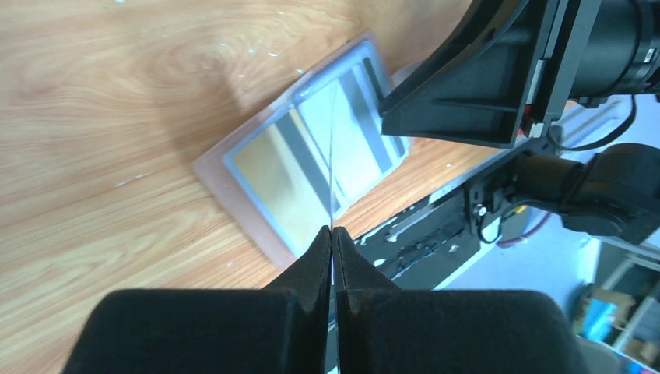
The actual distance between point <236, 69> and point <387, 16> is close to 125 mm.
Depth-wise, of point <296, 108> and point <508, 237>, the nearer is point <296, 108>.
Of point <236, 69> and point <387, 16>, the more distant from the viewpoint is point <387, 16>.
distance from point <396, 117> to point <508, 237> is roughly 324 mm
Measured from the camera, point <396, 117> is 216 mm away.
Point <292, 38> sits 215 mm from the camera.
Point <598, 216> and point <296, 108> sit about 293 mm from each other.
